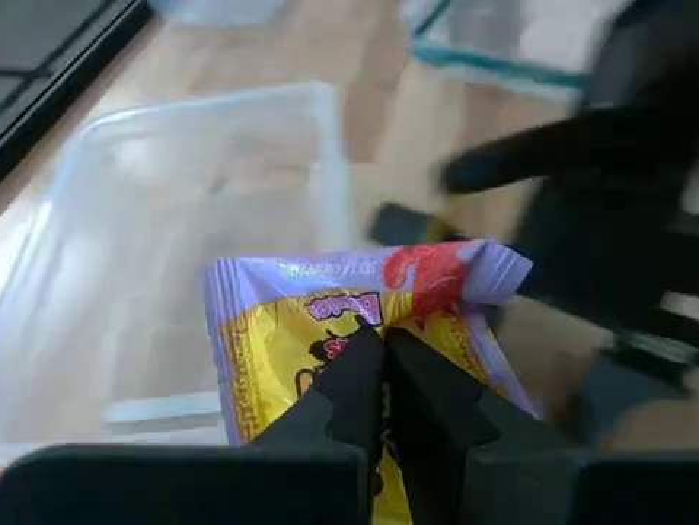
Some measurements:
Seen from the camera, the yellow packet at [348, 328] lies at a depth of 10.3cm.
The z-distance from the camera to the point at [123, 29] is 51.8cm.
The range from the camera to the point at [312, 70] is 44.1cm.
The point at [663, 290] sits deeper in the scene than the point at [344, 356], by 5.4cm.
